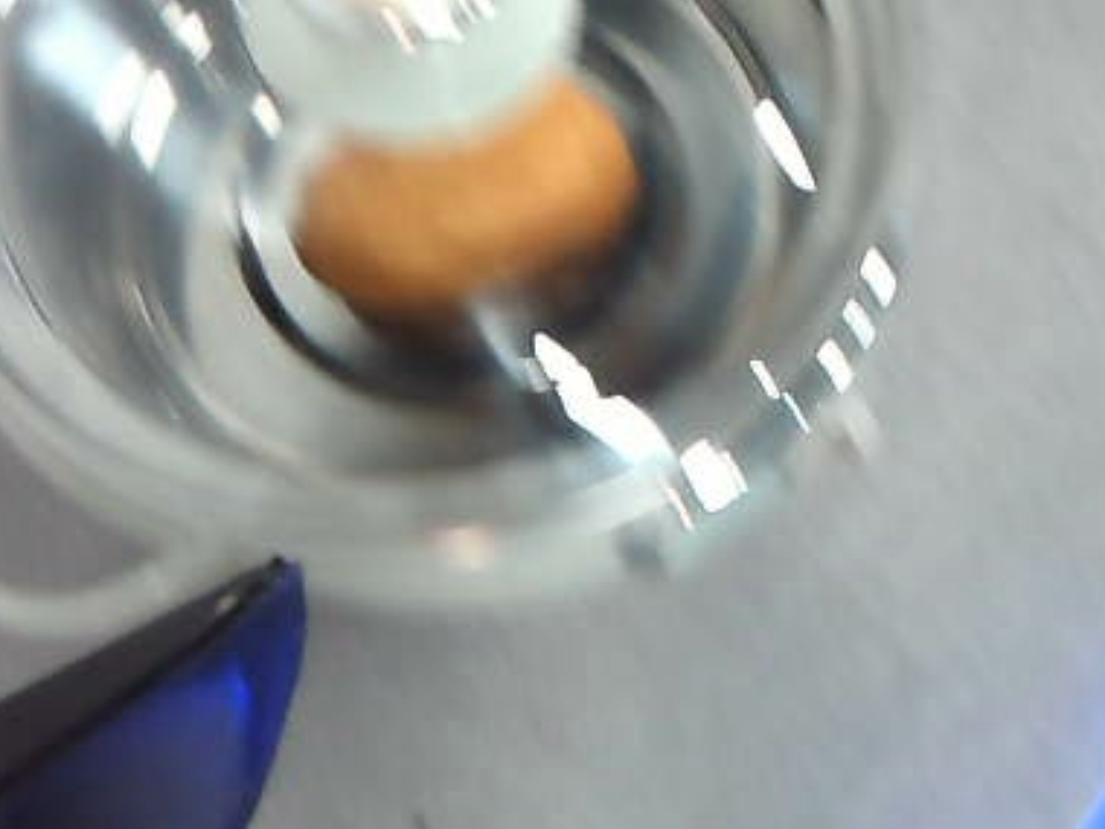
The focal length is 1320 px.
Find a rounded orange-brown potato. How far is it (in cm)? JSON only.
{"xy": [469, 196], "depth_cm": 35.2}
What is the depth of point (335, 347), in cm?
41.0
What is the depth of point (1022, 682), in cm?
42.6
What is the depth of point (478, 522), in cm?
29.6
